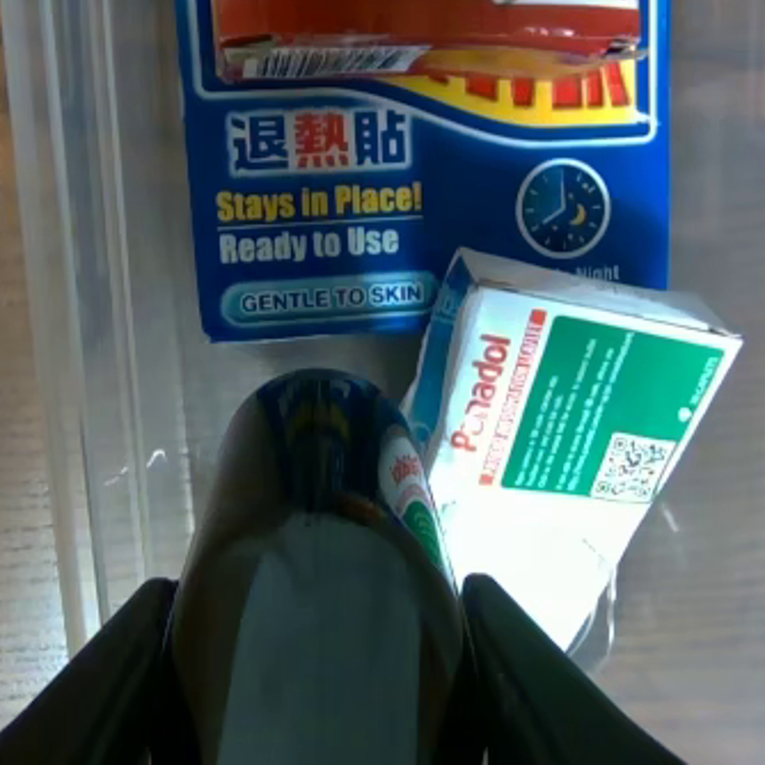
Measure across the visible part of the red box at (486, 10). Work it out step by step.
Real size ≈ 6.8 cm
Edges: (216, 10), (640, 10)
Size in pixels = 640 - 216 = 424 px
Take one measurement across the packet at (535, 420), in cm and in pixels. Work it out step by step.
Real size ≈ 5.2 cm
Edges: (423, 357), (658, 489)
Size in pixels = √((658 - 423)² + (489 - 357)²) = 270 px
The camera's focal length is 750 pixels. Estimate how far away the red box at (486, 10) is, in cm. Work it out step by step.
Distance from the camera = focal length · real size / size in pixels = 750 · 6.8 / 424 = 12.0 cm
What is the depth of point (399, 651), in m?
0.075
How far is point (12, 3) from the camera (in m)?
0.168
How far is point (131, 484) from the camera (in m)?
0.187
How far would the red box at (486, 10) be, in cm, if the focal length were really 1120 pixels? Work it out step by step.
Distance from the camera = focal length · real size / size in pixels = 1120 · 6.8 / 424 = 18.0 cm
